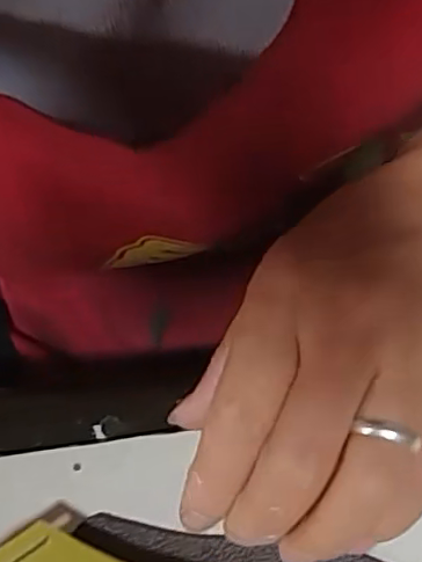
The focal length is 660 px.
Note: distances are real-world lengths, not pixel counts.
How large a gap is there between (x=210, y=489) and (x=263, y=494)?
2.2cm

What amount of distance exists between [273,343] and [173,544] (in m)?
0.096

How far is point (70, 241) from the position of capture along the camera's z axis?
24.0 cm

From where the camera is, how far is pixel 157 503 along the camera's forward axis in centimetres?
24.0

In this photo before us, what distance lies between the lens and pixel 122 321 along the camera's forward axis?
34.8cm

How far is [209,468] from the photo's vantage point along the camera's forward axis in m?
0.189

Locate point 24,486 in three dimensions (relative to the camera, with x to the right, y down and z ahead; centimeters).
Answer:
(-6.7, 7.6, 25.0)

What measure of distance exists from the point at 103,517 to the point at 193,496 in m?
0.061

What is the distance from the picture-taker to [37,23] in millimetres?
202

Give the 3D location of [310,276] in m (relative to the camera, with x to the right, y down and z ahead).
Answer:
(0.028, -0.001, 0.186)

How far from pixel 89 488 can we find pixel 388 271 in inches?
5.44

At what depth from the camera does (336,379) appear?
0.172 metres

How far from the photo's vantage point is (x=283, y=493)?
0.553 ft

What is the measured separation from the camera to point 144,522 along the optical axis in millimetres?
237

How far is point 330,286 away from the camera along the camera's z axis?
0.183 m

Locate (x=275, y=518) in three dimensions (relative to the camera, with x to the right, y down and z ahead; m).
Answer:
(0.017, 0.065, 0.174)
